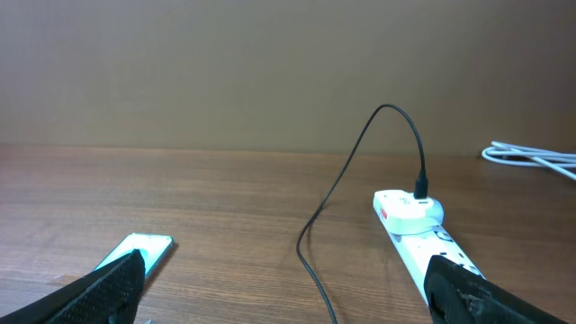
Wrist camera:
### Along the gripper's pointing direction, would the phone lie beyond a 12 in advance?
Options: No | Yes
No

### Relative to where the hand is now, is the phone left or right?
Options: left | right
left

